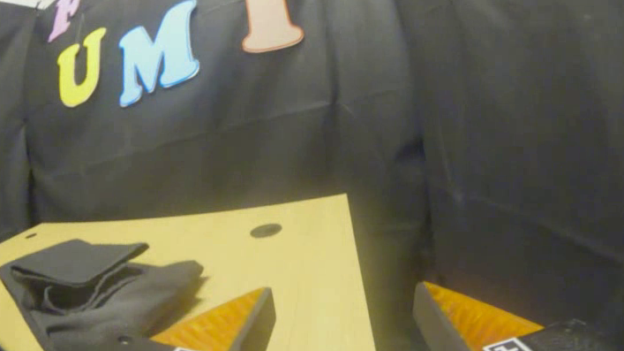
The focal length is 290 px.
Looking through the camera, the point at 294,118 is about 0.676 m away.
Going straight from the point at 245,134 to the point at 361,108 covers 0.284 m.
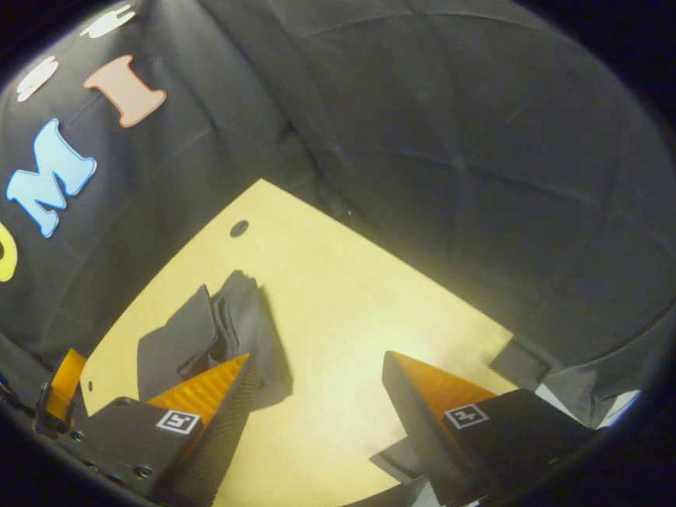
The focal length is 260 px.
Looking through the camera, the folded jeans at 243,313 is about 0.335 m away.
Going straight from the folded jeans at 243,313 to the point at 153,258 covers 0.560 m.
